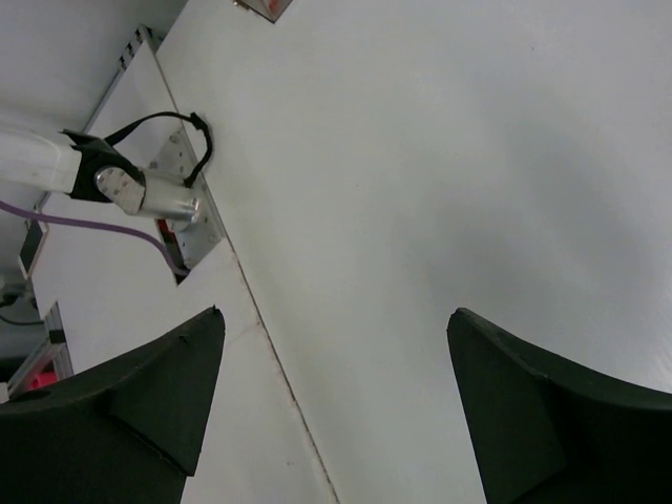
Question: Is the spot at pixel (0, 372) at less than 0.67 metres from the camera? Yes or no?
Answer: no

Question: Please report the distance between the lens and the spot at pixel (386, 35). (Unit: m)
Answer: 0.419 metres

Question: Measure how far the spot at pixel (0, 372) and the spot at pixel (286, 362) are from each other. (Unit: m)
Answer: 1.613 metres

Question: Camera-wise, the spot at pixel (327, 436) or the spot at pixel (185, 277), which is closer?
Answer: the spot at pixel (327, 436)

